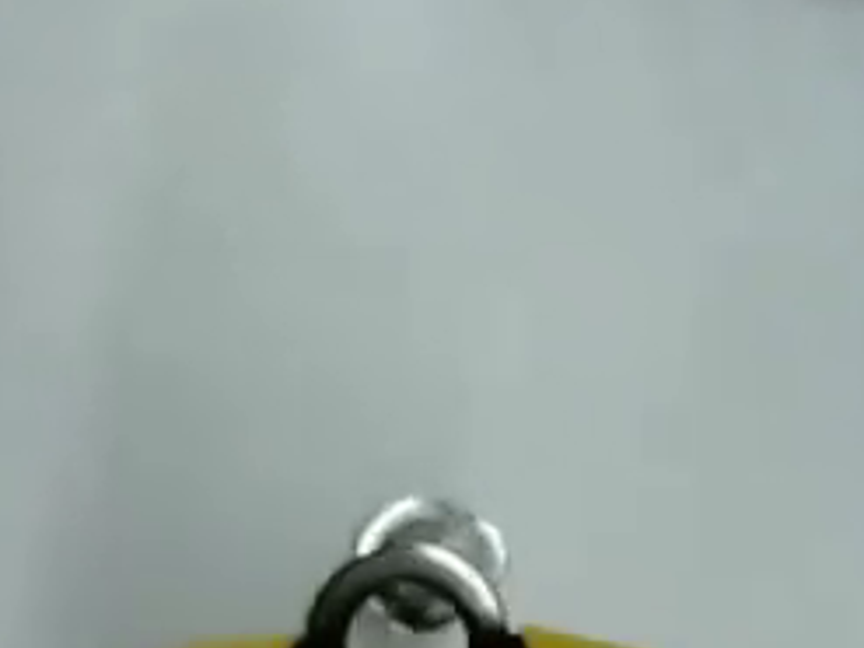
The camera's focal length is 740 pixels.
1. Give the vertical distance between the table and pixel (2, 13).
0 millimetres.
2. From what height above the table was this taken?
210 millimetres.
